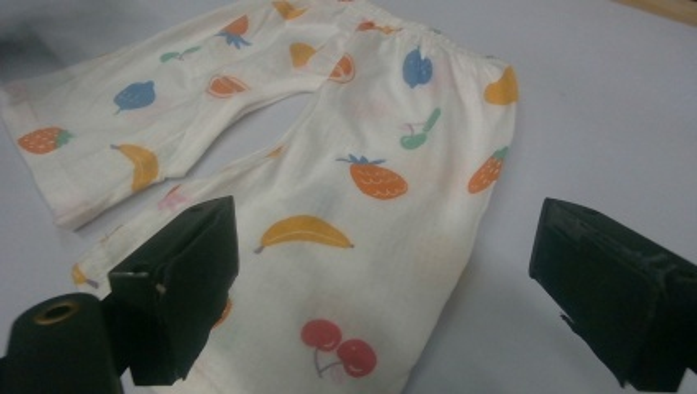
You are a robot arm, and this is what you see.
**What distance is there between the spot at pixel x=346, y=368 and the spot at pixel x=313, y=278? Answer in cm.**
4.2 cm.

**Looking at this photo, what's the depth of the spot at pixel x=444, y=350? Answer in cm.**
14.6 cm.

**what depth is the spot at pixel x=46, y=194 at
Answer in cm.**
19.9 cm.

**Can you tell me which is farther away, the spot at pixel x=313, y=278 or the spot at pixel x=396, y=54?**
The spot at pixel x=396, y=54.

**Report the depth value at the spot at pixel x=346, y=368. Answer in cm.**
14.3 cm.

**Estimate the camera's range to the spot at pixel x=651, y=253. Answer in cm.**
6.5 cm.

